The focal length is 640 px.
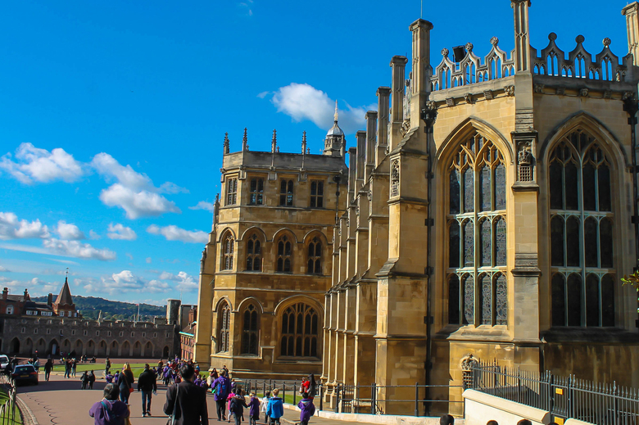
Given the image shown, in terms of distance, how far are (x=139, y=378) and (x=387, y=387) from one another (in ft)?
22.9

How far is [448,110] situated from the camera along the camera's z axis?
19838 millimetres

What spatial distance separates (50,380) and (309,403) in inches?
1045

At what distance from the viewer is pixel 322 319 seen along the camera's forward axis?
3802 centimetres

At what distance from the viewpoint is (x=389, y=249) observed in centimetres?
1973

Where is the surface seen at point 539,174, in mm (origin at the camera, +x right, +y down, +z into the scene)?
(6326, -1107, 18160)

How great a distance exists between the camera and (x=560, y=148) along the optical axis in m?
18.6

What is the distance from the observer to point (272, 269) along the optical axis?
1486 inches

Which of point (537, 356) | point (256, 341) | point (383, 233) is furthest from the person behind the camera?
point (256, 341)

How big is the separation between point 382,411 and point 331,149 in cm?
3286

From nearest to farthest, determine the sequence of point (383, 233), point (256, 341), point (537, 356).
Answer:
point (537, 356)
point (383, 233)
point (256, 341)

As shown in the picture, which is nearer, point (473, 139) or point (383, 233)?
point (473, 139)

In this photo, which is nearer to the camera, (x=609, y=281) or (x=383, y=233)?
(x=609, y=281)

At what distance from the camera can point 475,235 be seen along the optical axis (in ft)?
62.5

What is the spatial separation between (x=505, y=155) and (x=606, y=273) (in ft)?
14.6

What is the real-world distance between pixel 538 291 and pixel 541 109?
5.33 m

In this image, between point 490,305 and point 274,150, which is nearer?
point 490,305

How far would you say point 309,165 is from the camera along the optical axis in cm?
3917

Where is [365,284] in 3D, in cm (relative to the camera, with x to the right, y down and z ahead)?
(171, 266, 2363)

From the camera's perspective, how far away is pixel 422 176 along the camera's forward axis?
779 inches

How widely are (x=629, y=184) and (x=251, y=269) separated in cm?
2385

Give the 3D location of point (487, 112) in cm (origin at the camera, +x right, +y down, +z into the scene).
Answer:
(507, -301, 1901)

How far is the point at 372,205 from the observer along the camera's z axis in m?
23.1
